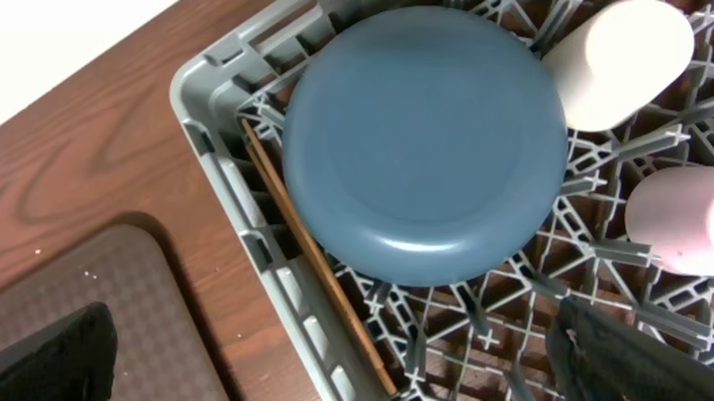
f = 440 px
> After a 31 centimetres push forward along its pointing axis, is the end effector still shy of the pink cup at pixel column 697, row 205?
no
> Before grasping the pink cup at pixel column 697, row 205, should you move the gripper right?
yes
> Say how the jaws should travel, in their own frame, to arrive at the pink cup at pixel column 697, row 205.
right by 21.1 centimetres; down by 4.7 centimetres; forward by 15.0 centimetres
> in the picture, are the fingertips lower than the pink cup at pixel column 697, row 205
yes
